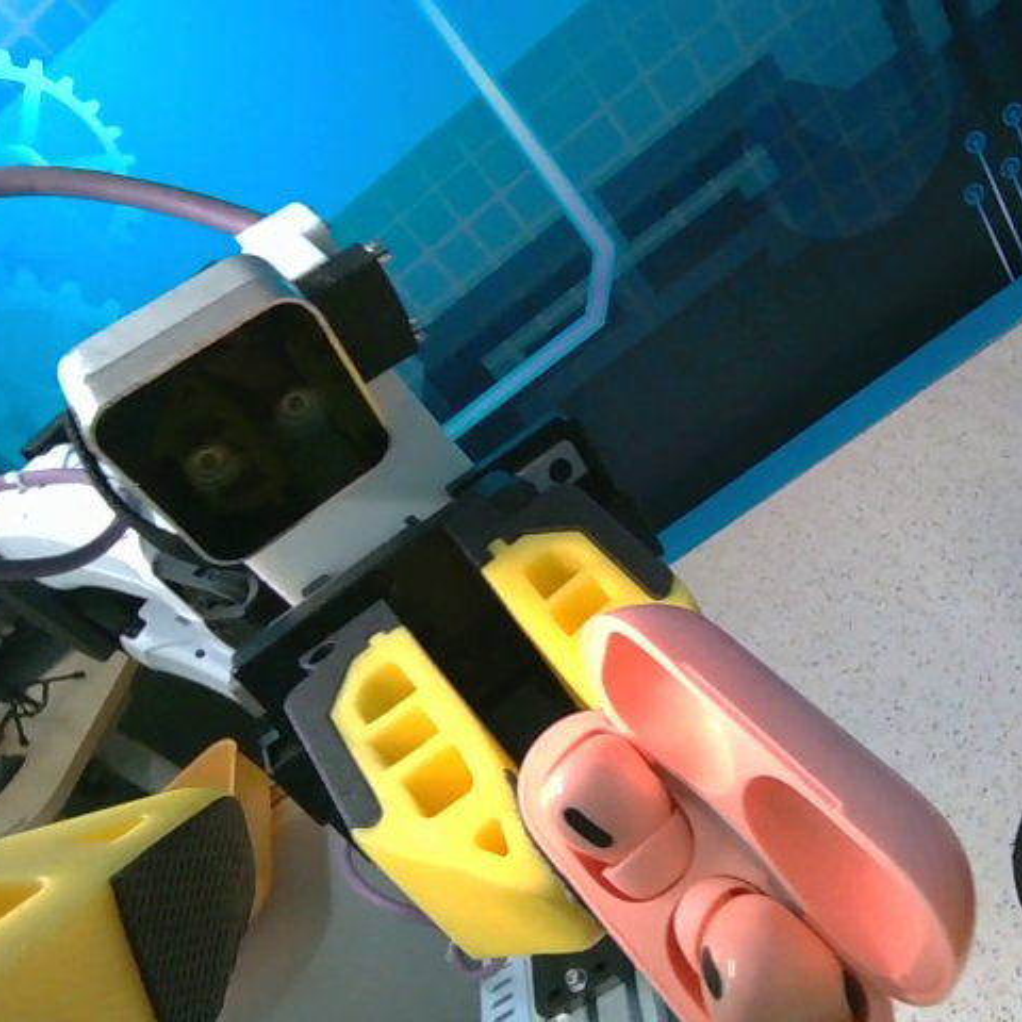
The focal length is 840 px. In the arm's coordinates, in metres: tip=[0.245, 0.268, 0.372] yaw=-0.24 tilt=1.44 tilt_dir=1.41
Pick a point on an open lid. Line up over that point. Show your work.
Open lid: at (788, 778)
Where the gripper would land: (713, 900)
Offset right in the picture ~ 0.017 m
Offset up in the picture ~ 0.002 m
Picture right, in the arm's axes = (cos(yaw), sin(yaw)) = (cos(-0.24), sin(-0.24)) = (0.971, -0.238)
Picture up, in the arm's axes = (-sin(yaw), cos(yaw)) = (0.238, 0.971)
Move = offset right * picture right + offset up * picture up = 0.017 * (0.971, -0.238) + 0.002 * (0.238, 0.971) = (0.017, -0.002) m
New position = tip + move = (0.245, 0.268) + (0.017, -0.002) = (0.262, 0.266) m
Length of the move = sqrt(0.017**2 + (-0.002)**2) = 0.017 m
Already lined up (within 0.02 m)? 0.017 < 0.02, so yes
